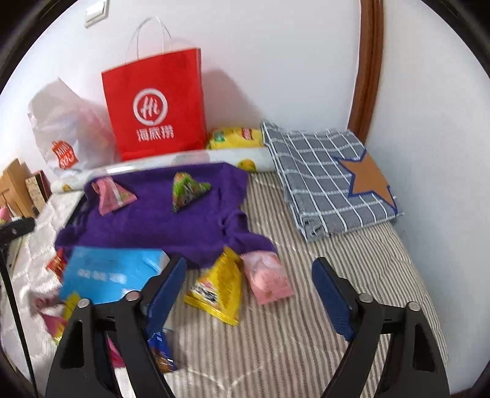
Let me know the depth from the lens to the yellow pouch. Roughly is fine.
about 0.18 m
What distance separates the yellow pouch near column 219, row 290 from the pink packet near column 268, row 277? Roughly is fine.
about 0.06 m
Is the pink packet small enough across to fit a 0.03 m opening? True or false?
false
